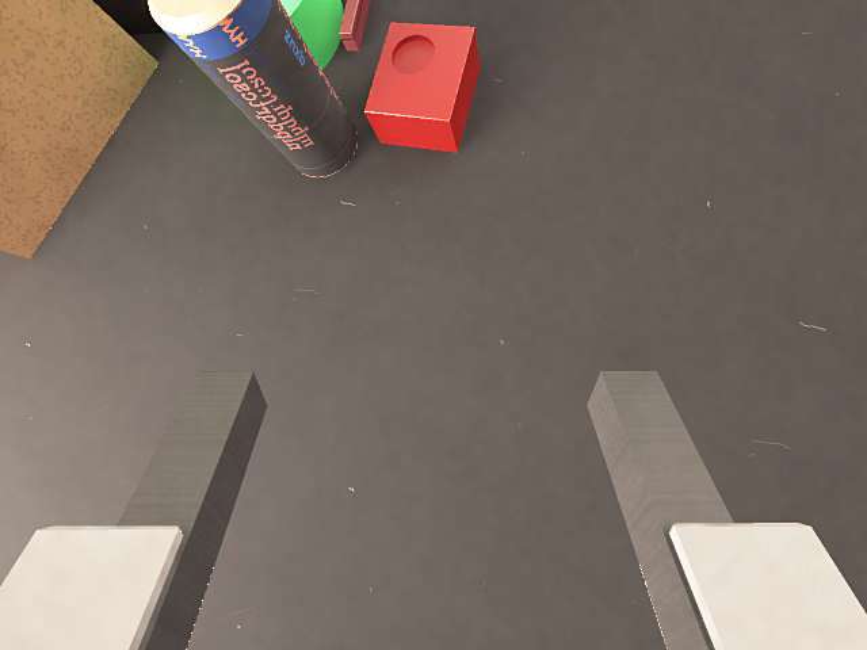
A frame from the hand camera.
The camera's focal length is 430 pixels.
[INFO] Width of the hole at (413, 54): 29 mm
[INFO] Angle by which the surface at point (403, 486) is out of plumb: 90 deg
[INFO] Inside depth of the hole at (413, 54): 4 mm
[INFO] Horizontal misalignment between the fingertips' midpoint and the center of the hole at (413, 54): 219 mm
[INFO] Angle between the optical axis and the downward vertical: 15 deg
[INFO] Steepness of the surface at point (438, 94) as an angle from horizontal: 0 deg
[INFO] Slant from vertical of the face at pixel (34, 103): 0 deg
